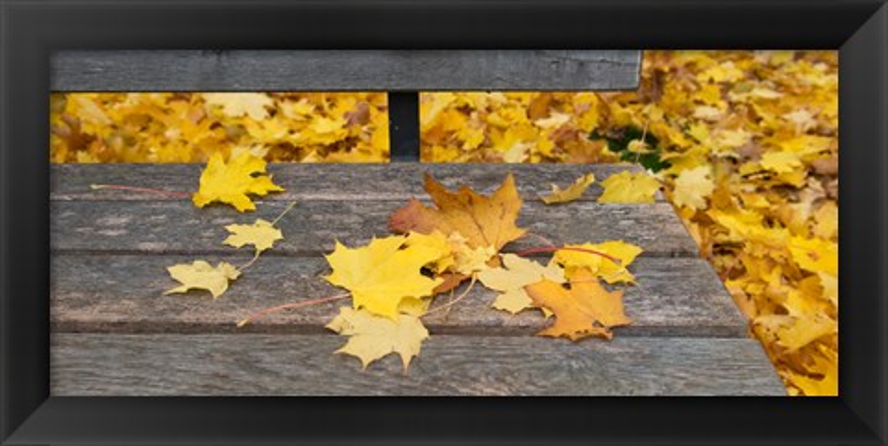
the orange-brown maple leaf located at [465, 213] depth from viewpoint	1.7 metres
extra depth of the surface at [535, 71] over the surface at [646, 284]	0.6 metres
the surface at [167, 82] observed depth	2.3 metres
depth margin the bench backrest slat located at [345, 73] over the leaf stem located at [291, 308]	0.7 metres
